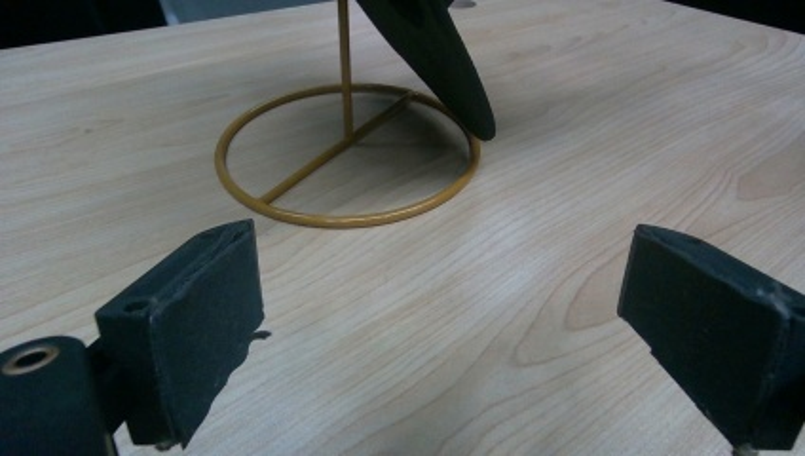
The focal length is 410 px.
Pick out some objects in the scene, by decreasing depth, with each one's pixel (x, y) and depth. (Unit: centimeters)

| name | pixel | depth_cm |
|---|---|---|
| dark green object | [424, 33] | 17.6 |
| dark green object | [731, 335] | 7.4 |

